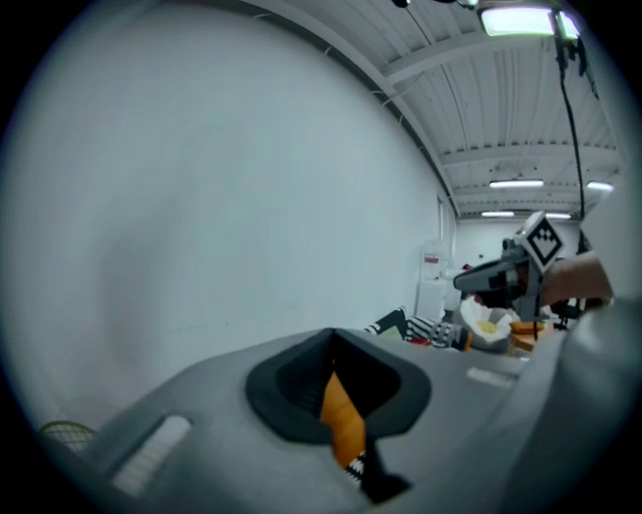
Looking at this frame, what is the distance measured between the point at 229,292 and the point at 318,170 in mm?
819

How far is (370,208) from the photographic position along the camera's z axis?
119.3 cm

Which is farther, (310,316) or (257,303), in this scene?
(310,316)

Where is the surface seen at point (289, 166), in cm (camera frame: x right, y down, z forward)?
(-19.8, -48.0, 72.1)

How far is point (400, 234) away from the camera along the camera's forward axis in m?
1.578

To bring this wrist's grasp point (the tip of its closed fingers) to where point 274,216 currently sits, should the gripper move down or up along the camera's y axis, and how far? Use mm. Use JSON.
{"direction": "up", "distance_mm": 246}

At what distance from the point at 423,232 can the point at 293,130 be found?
2.309 metres

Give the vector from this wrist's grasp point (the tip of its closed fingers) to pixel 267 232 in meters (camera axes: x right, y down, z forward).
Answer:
(-0.285, -0.166, 0.564)

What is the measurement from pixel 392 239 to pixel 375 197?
18.55 inches

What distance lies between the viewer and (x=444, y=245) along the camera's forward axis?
1.819 metres

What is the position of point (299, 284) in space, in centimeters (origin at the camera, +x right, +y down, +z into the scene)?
(-14.8, 15.3, 80.2)

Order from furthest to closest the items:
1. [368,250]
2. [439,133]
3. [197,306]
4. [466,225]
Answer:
1. [466,225]
2. [439,133]
3. [368,250]
4. [197,306]

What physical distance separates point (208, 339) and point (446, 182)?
4682mm

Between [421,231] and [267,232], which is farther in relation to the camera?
[421,231]

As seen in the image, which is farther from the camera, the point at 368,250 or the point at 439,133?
the point at 439,133

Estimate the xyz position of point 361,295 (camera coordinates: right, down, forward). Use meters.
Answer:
(0.276, 0.311, 1.160)

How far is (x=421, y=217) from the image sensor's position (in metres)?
2.090

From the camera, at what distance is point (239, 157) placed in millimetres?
549

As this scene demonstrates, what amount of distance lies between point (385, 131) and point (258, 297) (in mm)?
2062

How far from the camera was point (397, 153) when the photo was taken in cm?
156.1

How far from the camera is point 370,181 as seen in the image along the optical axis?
1.191 meters

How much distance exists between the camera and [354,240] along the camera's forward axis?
3.536 ft

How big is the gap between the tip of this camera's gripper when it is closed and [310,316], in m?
0.814

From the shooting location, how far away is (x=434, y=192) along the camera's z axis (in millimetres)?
2717

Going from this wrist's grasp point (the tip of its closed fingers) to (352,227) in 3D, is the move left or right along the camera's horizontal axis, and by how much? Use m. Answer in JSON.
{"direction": "right", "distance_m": 0.177}

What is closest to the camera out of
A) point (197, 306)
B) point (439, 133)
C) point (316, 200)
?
point (197, 306)

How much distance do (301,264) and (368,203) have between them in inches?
30.33
